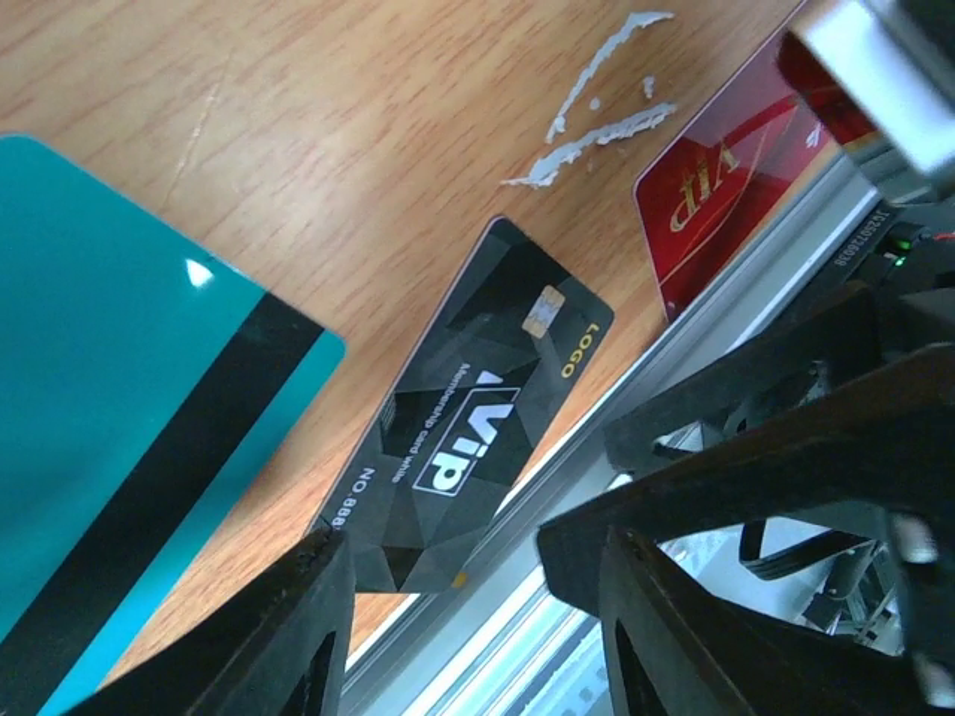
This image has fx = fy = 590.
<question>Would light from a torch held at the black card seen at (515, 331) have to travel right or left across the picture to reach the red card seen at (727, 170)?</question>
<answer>Right.</answer>
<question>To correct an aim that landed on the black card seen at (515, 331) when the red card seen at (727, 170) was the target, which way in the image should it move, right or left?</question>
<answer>Right.</answer>
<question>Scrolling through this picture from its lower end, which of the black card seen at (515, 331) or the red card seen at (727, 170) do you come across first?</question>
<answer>The black card.</answer>
